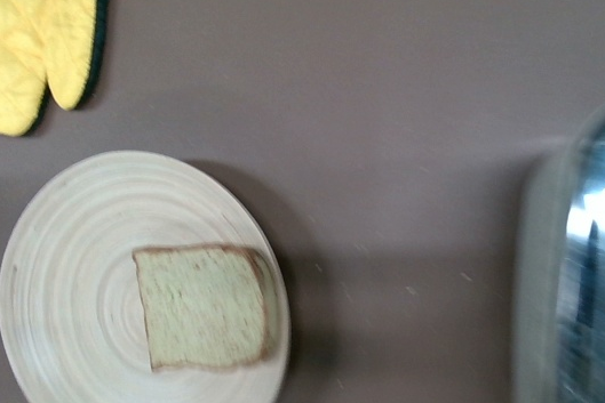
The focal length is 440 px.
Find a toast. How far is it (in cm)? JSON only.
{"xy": [205, 308], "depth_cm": 40.5}
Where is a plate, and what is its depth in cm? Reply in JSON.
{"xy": [68, 292], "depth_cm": 44.6}
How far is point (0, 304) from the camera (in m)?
0.455
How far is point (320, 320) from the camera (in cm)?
40.6
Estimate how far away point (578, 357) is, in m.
0.194
